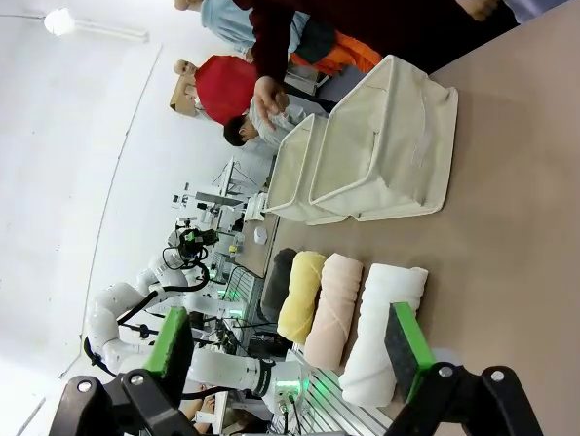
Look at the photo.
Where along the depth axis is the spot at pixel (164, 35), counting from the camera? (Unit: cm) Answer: 462.8cm.
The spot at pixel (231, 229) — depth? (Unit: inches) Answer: 135.5in.
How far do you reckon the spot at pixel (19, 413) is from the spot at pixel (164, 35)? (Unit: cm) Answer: 529.5cm.
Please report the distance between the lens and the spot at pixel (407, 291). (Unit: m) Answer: 0.471m.
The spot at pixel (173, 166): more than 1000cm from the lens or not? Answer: No.
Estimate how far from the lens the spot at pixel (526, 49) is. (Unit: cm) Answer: 37.6cm.
